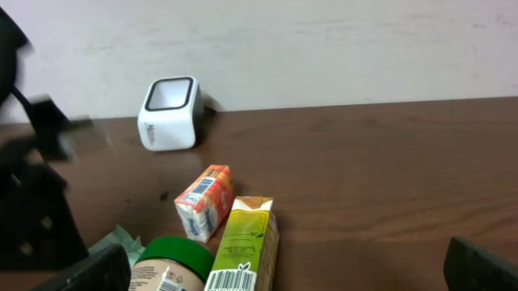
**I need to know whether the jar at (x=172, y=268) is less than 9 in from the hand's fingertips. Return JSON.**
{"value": true}

